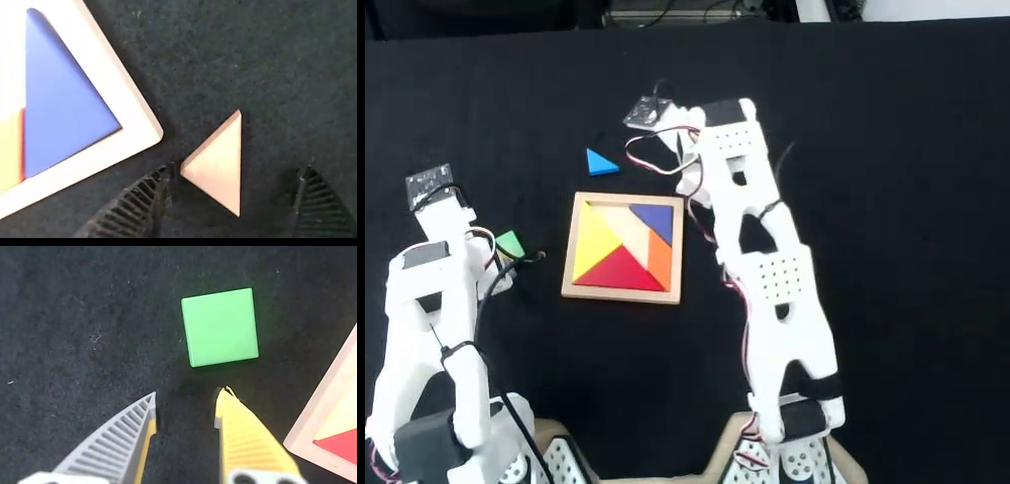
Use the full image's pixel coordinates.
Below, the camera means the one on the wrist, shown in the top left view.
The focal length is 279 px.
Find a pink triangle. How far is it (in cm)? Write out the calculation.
Pixel: (219, 167)
Edge pixels: (182, 162), (241, 163)
Size in the image = √((241 − 182)² + (163 − 162)²) = 59 px
Real size ≈ 2.6 cm
Depth = focal length × real size / size in the image = 279 × 2.6 / 59 = 12.3 cm
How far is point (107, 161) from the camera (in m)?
0.126
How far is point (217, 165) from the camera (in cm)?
12.5
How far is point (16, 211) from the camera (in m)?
0.136
